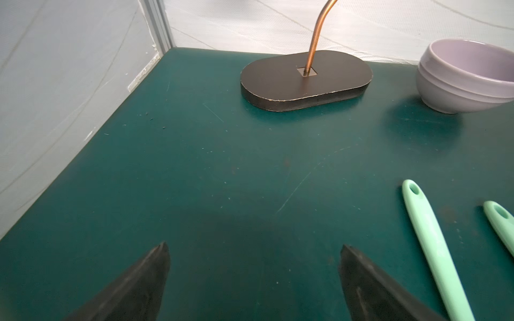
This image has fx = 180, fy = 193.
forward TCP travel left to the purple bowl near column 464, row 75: 159 millimetres
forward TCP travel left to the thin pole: 225 millimetres
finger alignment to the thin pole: Right: 85 millimetres, then up: 116 millimetres
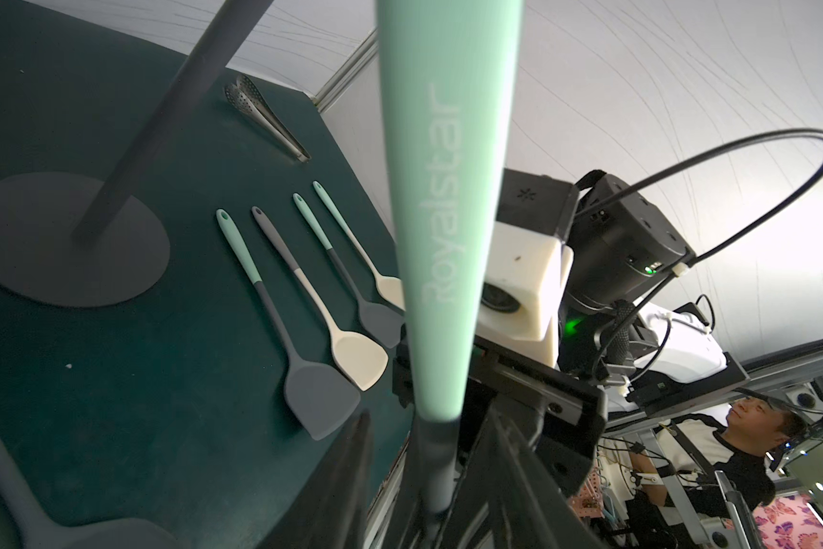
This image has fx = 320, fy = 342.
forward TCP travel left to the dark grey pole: 187 millimetres
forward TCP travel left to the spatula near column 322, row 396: 231 millimetres
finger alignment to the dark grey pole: Left: 152 millimetres, then up: 101 millimetres
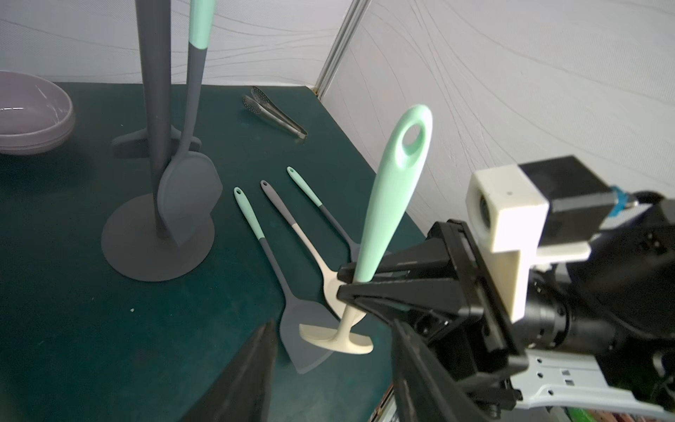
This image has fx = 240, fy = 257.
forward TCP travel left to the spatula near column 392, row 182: 37 millimetres
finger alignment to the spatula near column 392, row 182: Right: 27 millimetres, then up: 48 millimetres
